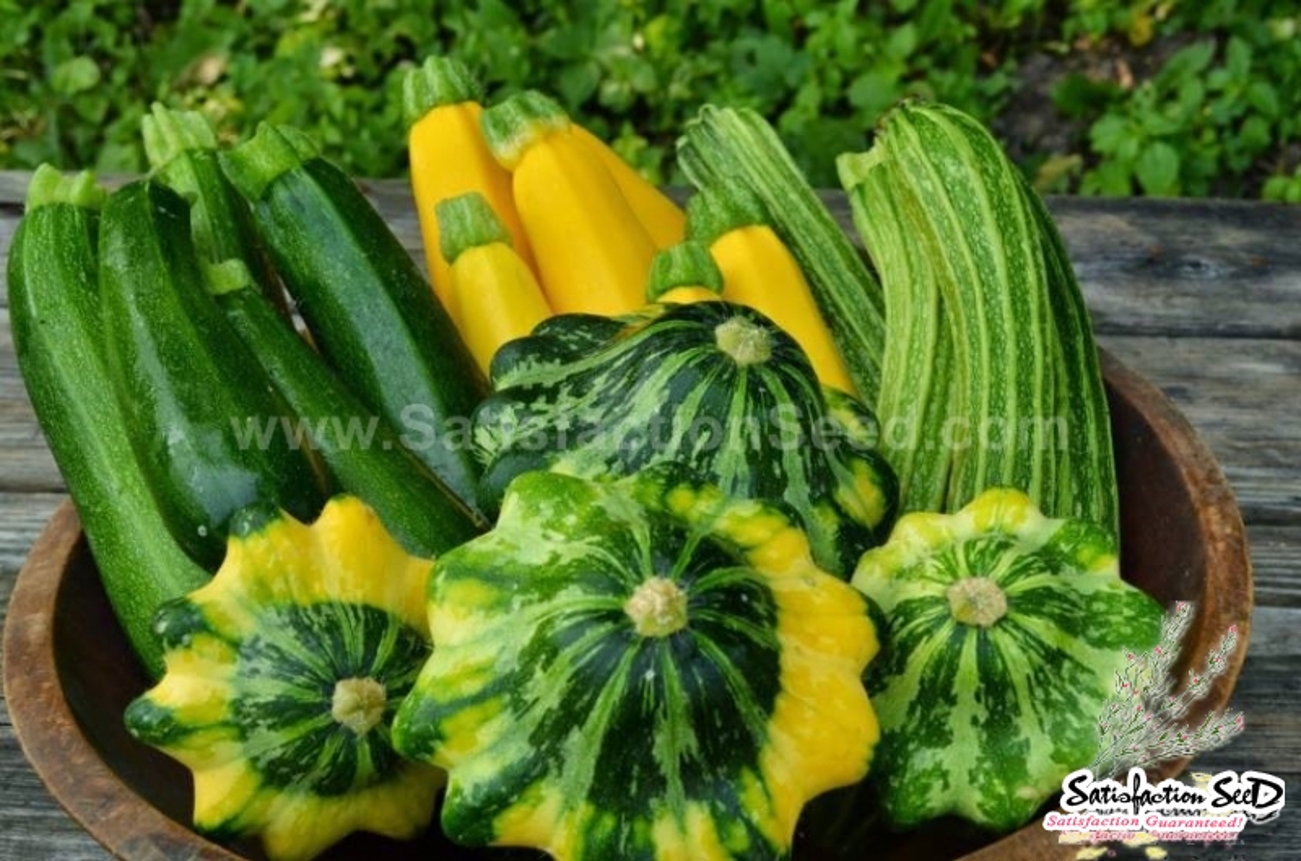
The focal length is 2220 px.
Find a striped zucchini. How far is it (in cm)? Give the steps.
Position in the image: (987, 323)
Opposite edges: (909, 101), (1046, 511)
Size in the image = √((1046 − 909)² + (511 − 101)²) = 432 px
Physical size ≈ 13.2 cm
Distance from the camera = focal length × physical size / size in the image = 2220 × 13.2 / 432 = 67.8 cm
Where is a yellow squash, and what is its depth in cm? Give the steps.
Position in the image: (451, 158)
Opposite edges: (431, 57), (444, 301)
Size in the image = √((444 − 431)² + (301 − 57)²) = 244 px
Physical size ≈ 8.3 cm
Distance from the camera = focal length × physical size / size in the image = 2220 × 8.3 / 244 = 75.5 cm
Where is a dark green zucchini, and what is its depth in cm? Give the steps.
Position in the image: (191, 380)
Opposite edges: (119, 191), (220, 562)
Size in the image = √((220 − 119)² + (562 − 191)²) = 385 px
Physical size ≈ 11.0 cm
Distance from the camera = focal length × physical size / size in the image = 2220 × 11.0 / 385 = 63.4 cm
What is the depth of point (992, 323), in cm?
67.1
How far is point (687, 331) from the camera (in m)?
0.62
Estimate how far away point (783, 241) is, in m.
0.75
